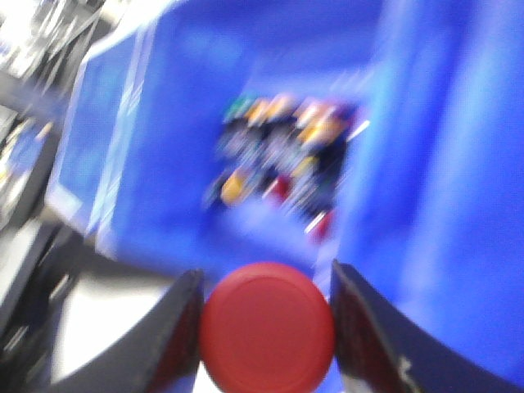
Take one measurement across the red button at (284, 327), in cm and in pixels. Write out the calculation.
True size ≈ 3.3 cm
Endpoints: (200, 327), (333, 327)
Size in the image = 333 - 200 = 133 px
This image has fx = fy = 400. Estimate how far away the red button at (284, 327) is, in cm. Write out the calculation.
Distance from the camera = focal length × true size / size in the image = 400 × 3.3 / 133 = 9.9 cm
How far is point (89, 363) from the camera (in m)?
0.072
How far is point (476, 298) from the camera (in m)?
0.154
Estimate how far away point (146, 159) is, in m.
0.497
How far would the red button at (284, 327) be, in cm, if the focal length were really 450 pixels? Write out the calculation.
Distance from the camera = focal length × true size / size in the image = 450 × 3.3 / 133 = 11.2 cm
